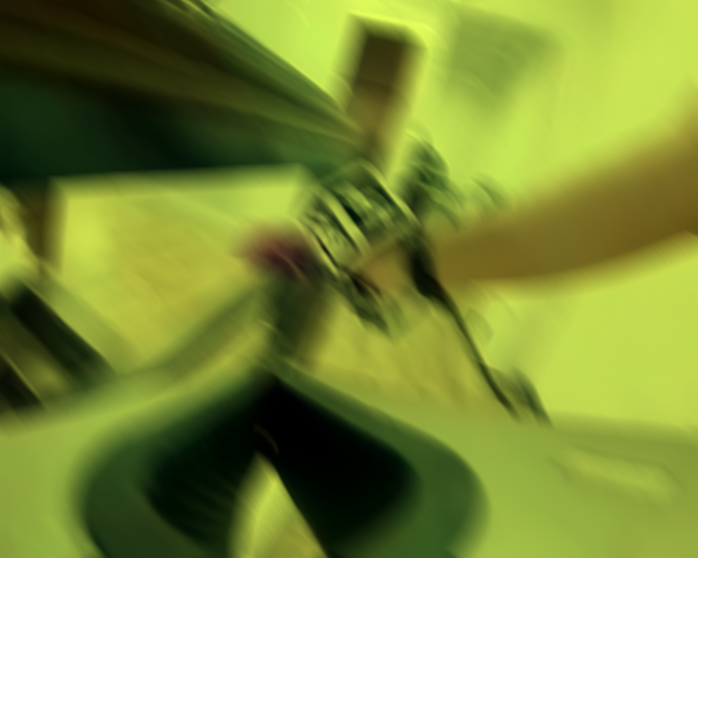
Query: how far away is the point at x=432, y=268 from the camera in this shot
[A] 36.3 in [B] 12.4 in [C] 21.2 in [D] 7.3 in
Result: B
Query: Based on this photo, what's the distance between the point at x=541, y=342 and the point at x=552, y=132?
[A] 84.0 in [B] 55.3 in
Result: B
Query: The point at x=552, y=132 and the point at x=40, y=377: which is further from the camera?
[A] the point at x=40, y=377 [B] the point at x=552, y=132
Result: B
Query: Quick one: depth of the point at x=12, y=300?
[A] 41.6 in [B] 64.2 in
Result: A
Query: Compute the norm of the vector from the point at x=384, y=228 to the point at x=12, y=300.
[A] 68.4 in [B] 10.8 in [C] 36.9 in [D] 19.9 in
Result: A
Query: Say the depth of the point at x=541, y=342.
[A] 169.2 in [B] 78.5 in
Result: B
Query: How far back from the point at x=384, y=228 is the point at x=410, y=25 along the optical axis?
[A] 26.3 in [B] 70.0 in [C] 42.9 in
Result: B
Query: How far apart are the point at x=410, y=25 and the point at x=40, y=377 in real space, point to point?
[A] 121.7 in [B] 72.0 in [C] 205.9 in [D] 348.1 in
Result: A
